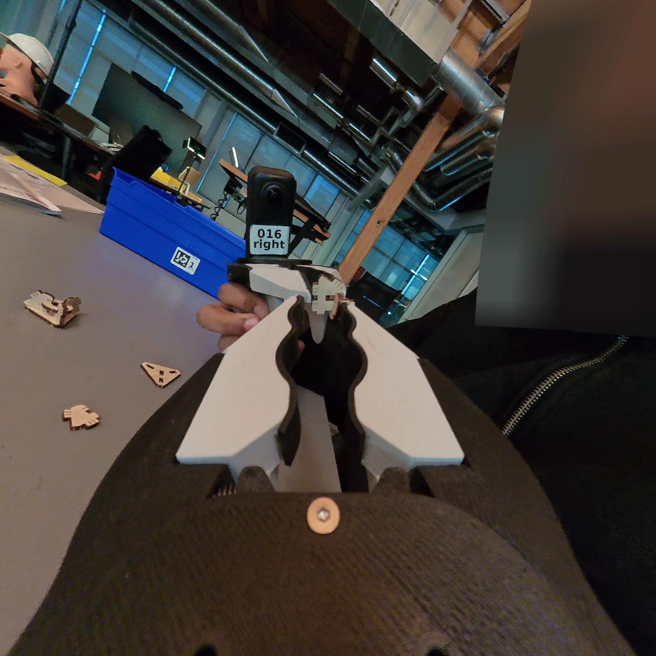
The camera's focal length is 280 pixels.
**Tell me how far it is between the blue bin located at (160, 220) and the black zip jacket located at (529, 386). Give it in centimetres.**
about 52.5 centimetres

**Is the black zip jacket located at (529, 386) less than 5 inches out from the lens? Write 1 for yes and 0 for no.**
0

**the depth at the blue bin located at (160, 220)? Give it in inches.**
about 17.3 inches

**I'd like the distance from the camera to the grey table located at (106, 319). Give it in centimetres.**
about 25.3 centimetres

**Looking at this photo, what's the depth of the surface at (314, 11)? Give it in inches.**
about 119.3 inches

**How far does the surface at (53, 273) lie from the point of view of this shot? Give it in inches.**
about 10.5 inches

